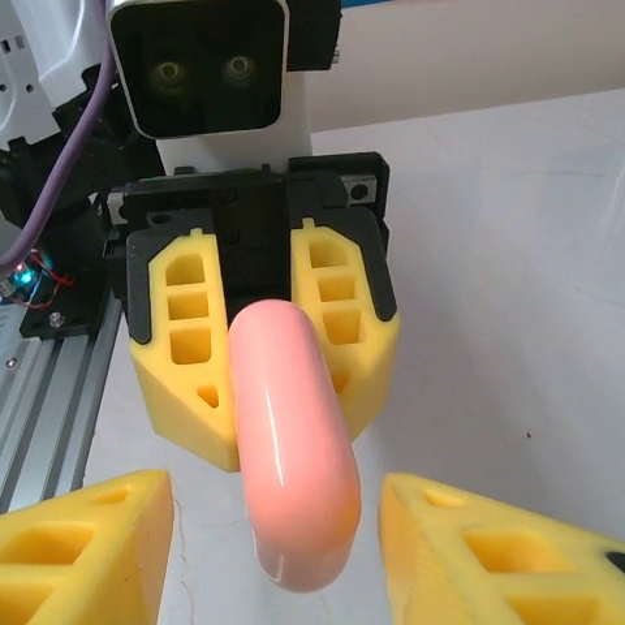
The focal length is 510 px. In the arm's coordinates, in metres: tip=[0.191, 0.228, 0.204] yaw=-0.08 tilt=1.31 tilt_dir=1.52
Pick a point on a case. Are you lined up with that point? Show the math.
Case: at (292, 442)
Going straight down, the gripper lands at: (275, 495)
Offset right in the picture ~ 0.005 m
Offset up in the picture ~ 0.004 m
Picture right, in the arm's axes = (cos(yaw), sin(yaw)) = (cos(-0.08), sin(-0.08)) = (0.997, -0.080)
Picture up, in the arm's axes = (-sin(yaw), cos(yaw)) = (0.080, 0.997)
Move = offset right * picture right + offset up * picture up = 0.005 * (0.997, -0.080) + 0.004 * (0.080, 0.997) = (0.005, 0.004) m
Target = tip + move = (0.191, 0.228) + (0.005, 0.004) = (0.196, 0.232) m
Distance to move = sqrt(0.005**2 + 0.004**2) = 0.006 m
Lined up (within 0.02 m)? 0.006 < 0.02, so yes
